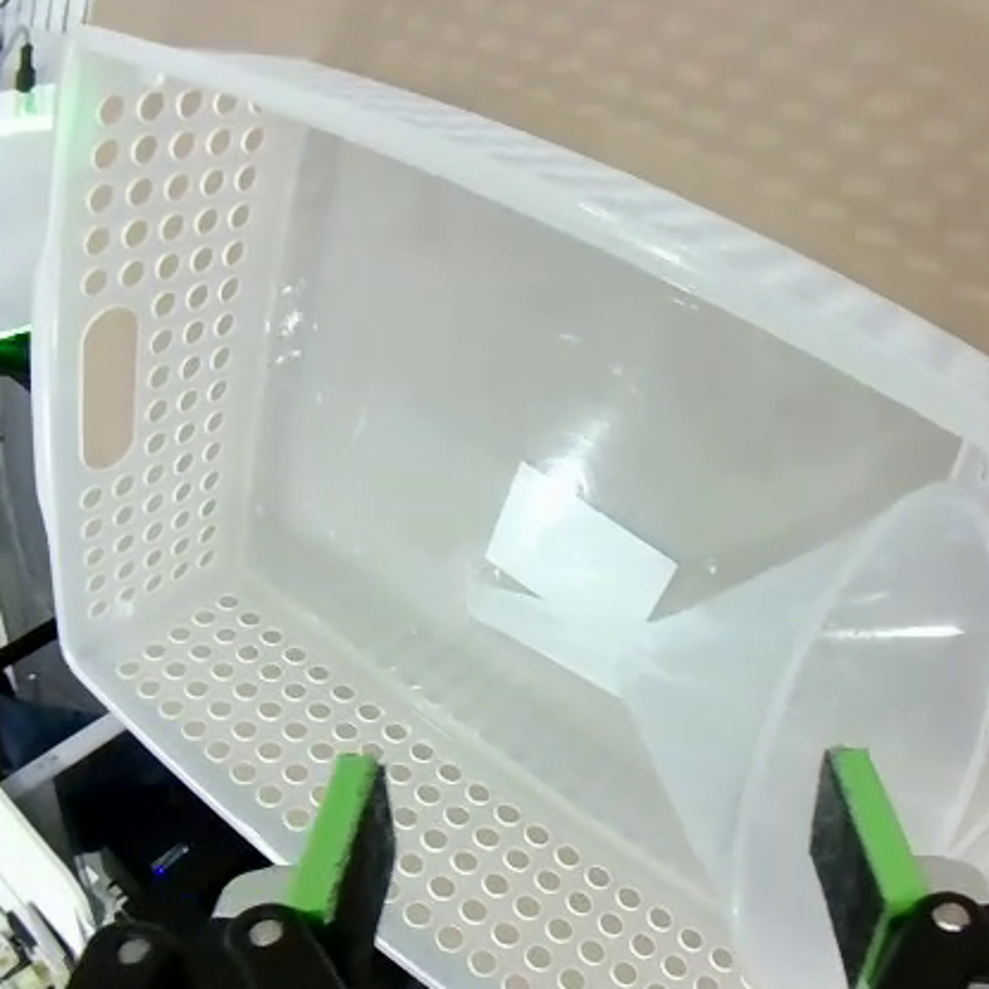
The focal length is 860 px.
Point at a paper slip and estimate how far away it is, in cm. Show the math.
Pixel: (577, 561)
Endpoints: (503, 504), (652, 610)
Apparent size = √((652 − 503)² + (610 − 504)²) = 183 px
True size ≈ 5.1 cm
Depth = focal length × true size / apparent size = 860 × 5.1 / 183 = 24.0 cm
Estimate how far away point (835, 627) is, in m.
0.200
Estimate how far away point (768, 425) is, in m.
0.189
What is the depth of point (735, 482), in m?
0.199
